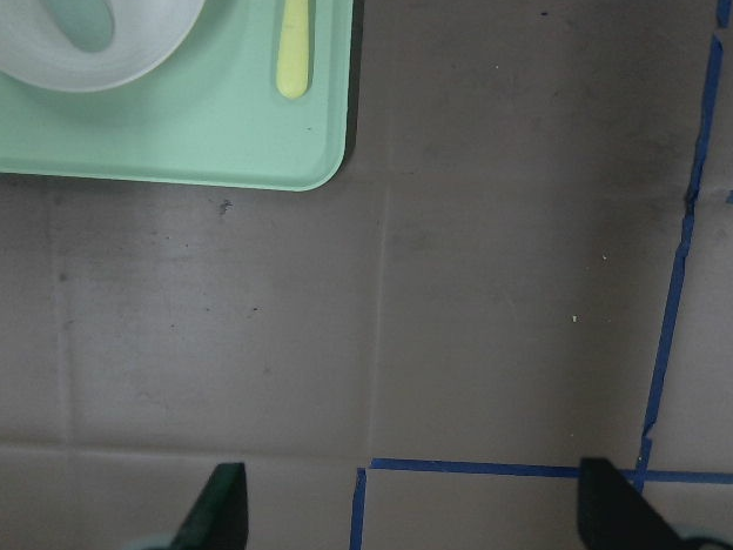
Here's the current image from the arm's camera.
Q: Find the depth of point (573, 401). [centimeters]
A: roughly 44.8 cm
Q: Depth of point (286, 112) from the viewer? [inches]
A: roughly 15.7 in
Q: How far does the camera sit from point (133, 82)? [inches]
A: roughly 15.5 in
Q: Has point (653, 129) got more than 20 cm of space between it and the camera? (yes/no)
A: yes
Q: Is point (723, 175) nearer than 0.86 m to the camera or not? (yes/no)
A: yes
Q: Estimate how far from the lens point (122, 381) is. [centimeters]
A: roughly 44.4 cm
